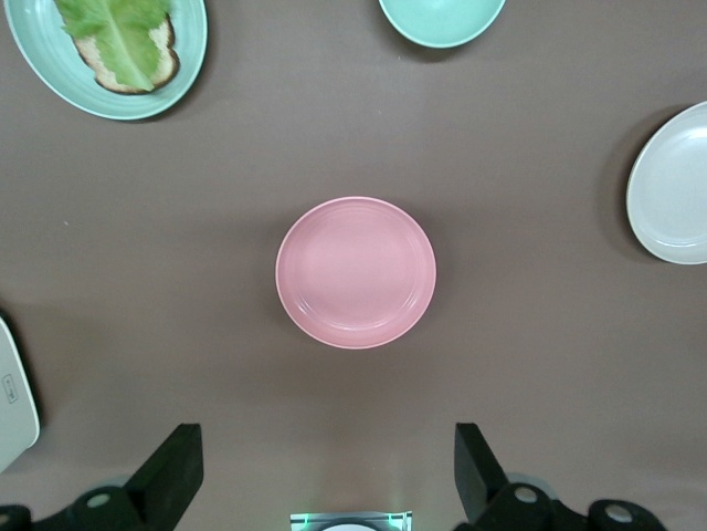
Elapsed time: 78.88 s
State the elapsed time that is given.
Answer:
78.88 seconds
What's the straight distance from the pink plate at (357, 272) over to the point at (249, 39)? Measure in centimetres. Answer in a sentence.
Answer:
It comes to 29 centimeters.
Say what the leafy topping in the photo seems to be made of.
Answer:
Soft green plastic or real lettuce
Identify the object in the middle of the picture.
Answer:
It is a round pink plate.
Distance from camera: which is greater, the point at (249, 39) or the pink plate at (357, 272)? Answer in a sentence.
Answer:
The pink plate at (357, 272) is further away.
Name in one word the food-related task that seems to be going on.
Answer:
Sandwich-making
